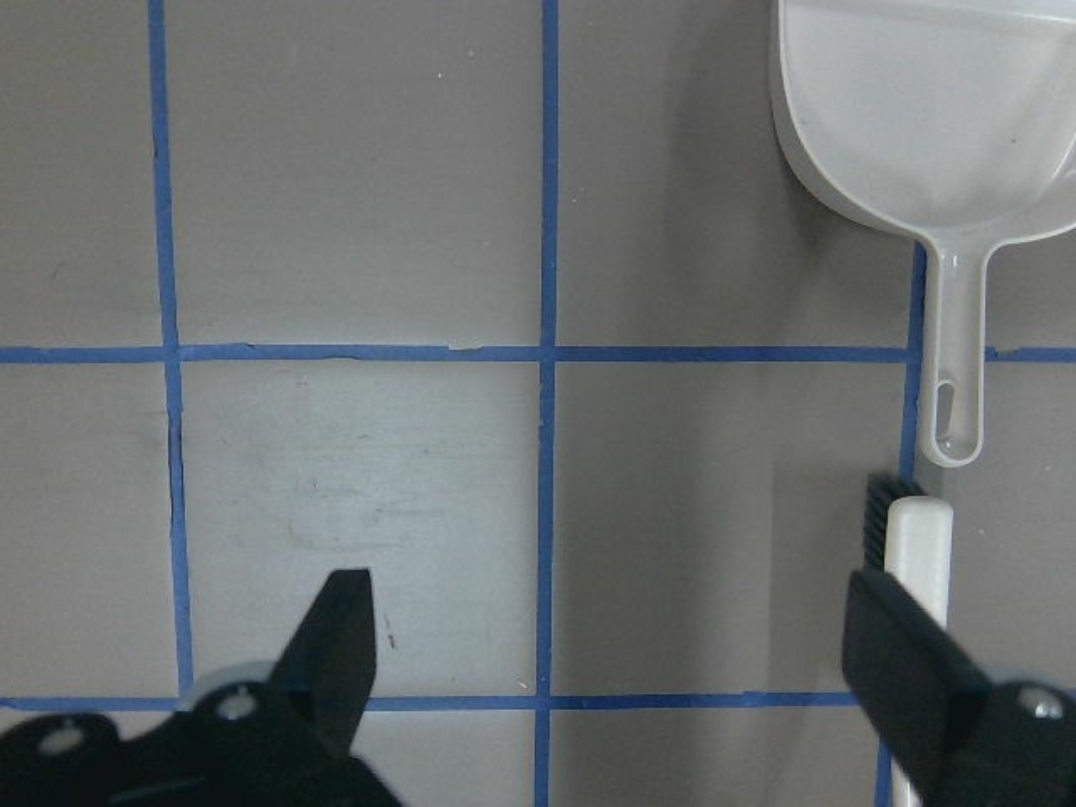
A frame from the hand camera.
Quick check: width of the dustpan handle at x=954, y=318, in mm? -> ~34 mm
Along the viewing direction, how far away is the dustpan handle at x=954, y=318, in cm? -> ~43 cm
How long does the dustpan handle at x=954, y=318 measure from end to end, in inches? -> ~5 in
